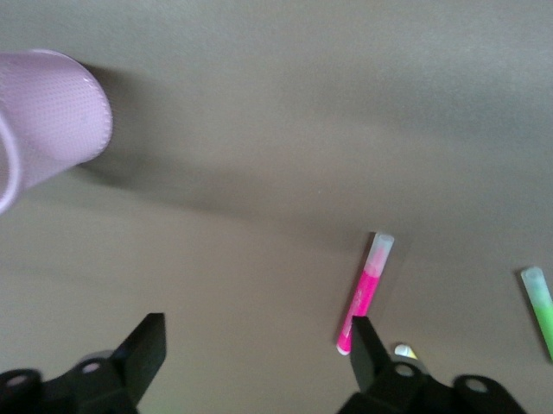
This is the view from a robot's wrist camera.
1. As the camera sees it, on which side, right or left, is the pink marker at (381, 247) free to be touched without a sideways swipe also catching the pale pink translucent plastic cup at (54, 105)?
Right.
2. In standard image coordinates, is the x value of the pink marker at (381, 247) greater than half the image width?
Yes.
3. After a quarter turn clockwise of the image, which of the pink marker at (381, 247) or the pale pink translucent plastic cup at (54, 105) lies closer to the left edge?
The pink marker.
